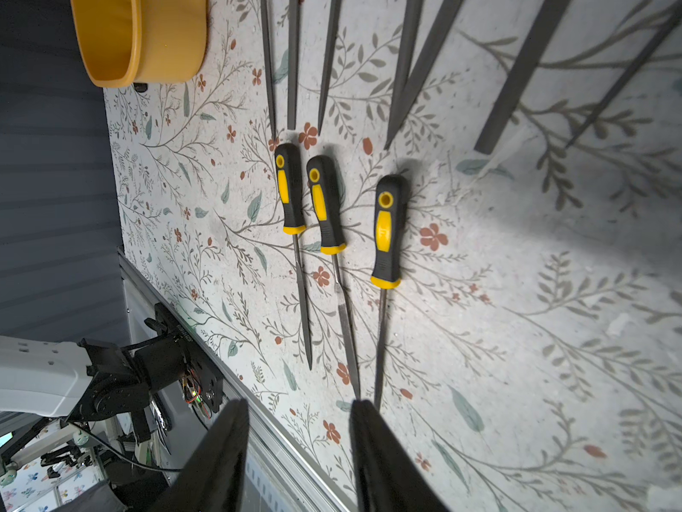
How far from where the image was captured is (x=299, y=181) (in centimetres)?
20.9

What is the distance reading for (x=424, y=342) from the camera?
0.604ft

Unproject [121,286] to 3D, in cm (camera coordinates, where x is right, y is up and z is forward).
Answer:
(-49.9, -6.6, 59.0)

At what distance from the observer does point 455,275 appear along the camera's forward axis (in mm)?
164

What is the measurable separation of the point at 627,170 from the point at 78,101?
2.178ft

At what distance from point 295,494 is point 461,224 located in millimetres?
324

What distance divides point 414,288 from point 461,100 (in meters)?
0.095

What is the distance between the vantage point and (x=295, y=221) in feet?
0.695

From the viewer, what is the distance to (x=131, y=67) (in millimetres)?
202

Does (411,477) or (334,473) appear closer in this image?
(411,477)

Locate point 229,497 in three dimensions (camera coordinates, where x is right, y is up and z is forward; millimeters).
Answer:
(-30, -60, 74)

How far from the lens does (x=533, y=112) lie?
5.16 inches

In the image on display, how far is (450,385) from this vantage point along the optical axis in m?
0.180

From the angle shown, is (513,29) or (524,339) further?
(524,339)

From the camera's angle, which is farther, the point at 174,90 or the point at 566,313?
the point at 174,90

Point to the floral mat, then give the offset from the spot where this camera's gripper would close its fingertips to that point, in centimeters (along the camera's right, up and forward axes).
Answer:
(524,354), offset (10.1, 0.4, 5.9)

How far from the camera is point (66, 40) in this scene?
0.387 m

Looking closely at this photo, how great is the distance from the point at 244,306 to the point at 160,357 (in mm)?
193
